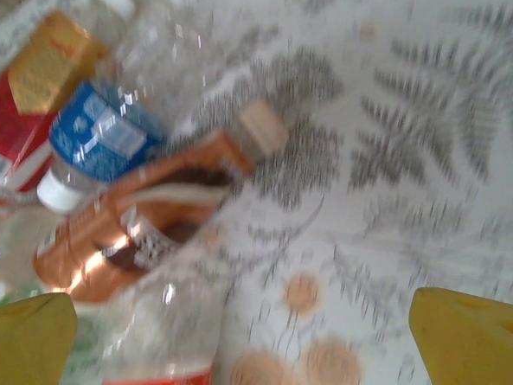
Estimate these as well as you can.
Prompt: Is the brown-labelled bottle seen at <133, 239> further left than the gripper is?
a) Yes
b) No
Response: a

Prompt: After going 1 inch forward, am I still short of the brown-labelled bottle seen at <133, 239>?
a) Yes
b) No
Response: a

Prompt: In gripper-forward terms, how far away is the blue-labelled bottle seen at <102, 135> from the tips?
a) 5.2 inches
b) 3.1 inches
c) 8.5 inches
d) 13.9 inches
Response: a

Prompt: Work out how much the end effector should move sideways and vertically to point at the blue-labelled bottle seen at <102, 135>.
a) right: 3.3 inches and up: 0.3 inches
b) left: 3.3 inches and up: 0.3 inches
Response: b

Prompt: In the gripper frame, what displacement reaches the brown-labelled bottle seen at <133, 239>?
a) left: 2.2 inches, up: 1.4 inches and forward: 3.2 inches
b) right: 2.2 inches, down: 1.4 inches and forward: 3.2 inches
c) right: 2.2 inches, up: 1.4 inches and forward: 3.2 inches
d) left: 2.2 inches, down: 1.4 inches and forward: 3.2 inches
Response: d

